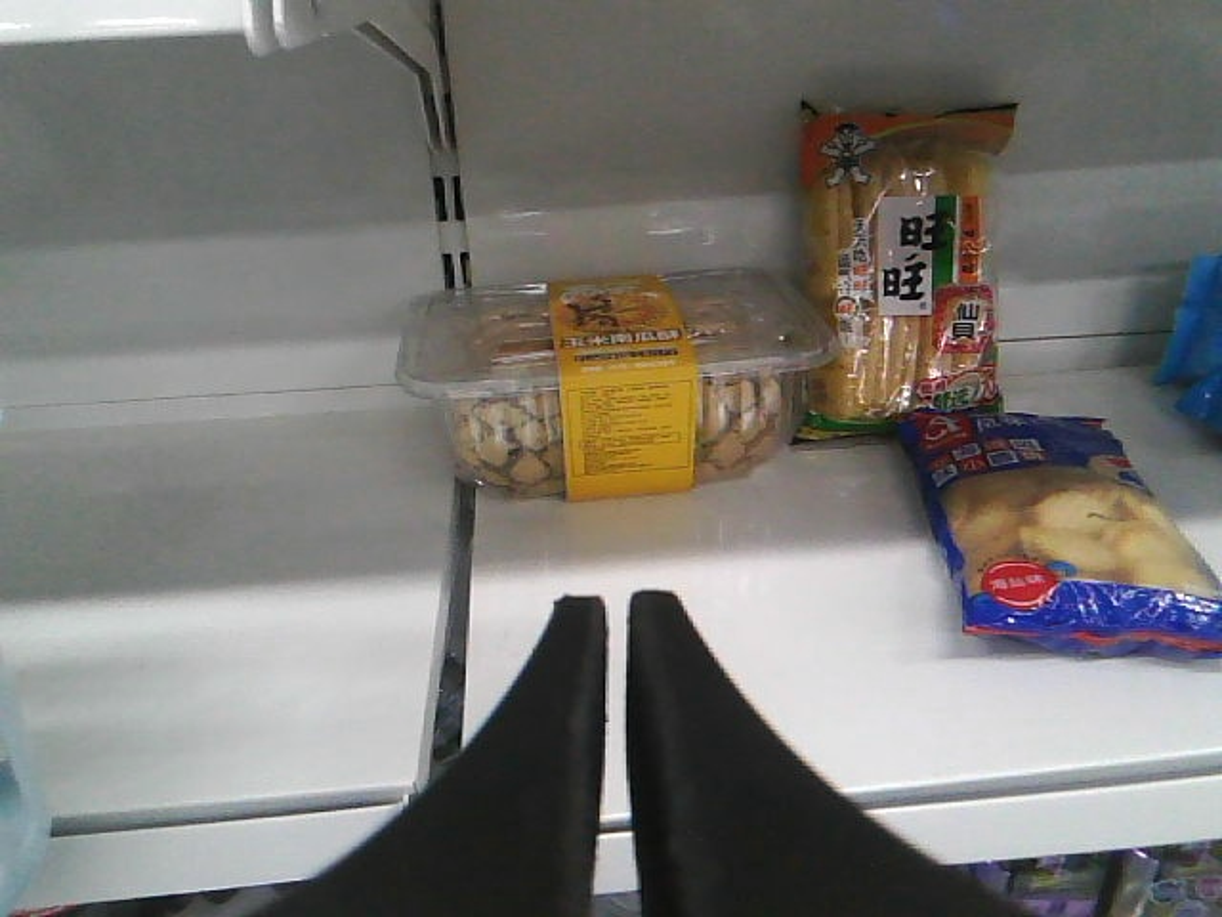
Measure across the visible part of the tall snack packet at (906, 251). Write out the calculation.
Physical span ≈ 18.0 cm
Endpoints: (905, 413), (908, 115)
Span in pixels = √((908 - 905)² + (413 - 115)²) = 298 px
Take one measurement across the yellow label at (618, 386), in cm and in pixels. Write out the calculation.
Physical span ≈ 7.2 cm
Endpoints: (560, 392), (696, 379)
Span in pixels = √((696 - 560)² + (392 - 379)²) = 137 px
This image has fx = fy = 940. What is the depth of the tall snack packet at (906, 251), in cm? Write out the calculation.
Distance from the camera = focal length · physical span / span in pixels = 940 · 18.0 / 298 = 56.8 cm
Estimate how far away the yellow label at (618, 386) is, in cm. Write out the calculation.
Distance from the camera = focal length · physical span / span in pixels = 940 · 7.2 / 137 = 49.4 cm
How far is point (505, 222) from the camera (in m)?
0.62
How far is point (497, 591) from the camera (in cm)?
46.9
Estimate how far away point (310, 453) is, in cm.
61.4
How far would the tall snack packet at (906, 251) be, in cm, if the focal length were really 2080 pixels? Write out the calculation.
Distance from the camera = focal length · physical span / span in pixels = 2080 · 18.0 / 298 = 125.6 cm
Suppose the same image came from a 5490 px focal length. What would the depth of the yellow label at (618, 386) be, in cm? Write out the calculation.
Distance from the camera = focal length · physical span / span in pixels = 5490 · 7.2 / 137 = 288.5 cm
